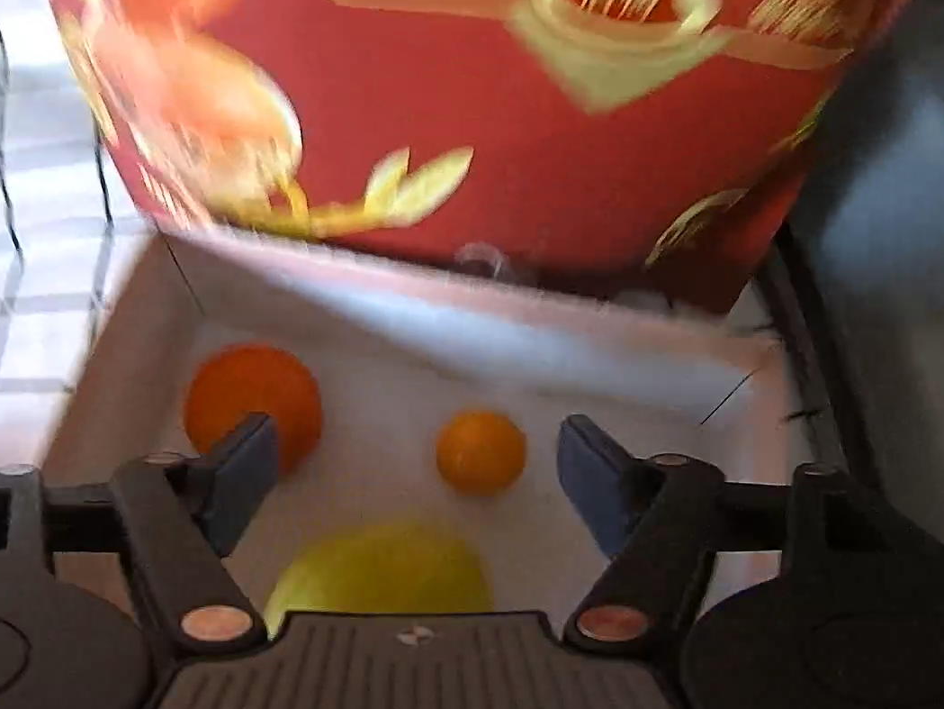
What's the tangerine at x=480, y=447's width, in mm?
29 millimetres
Give an estimate of the distance between the large orange at x=250, y=377 and the tangerine at x=480, y=447. Use mm.
75 millimetres
